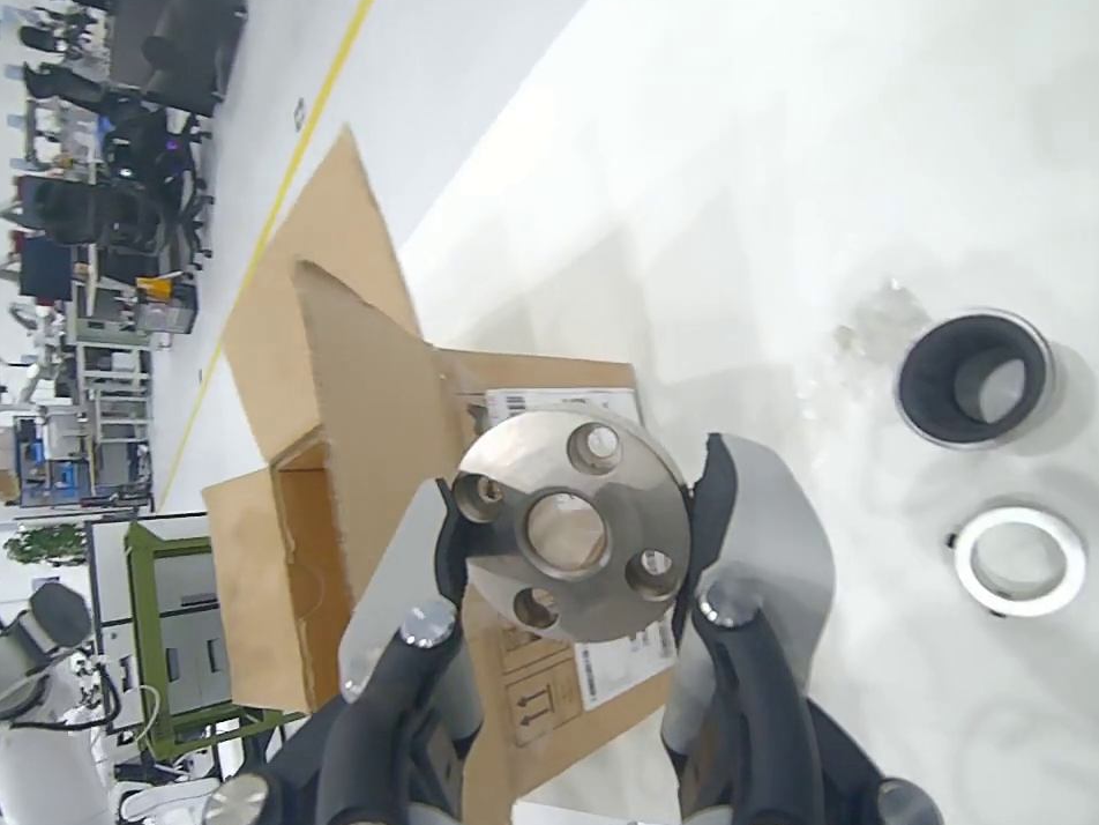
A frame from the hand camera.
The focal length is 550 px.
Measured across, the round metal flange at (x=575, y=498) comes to 4.4 centimeters.
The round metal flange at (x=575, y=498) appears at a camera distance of 11.8 centimeters.
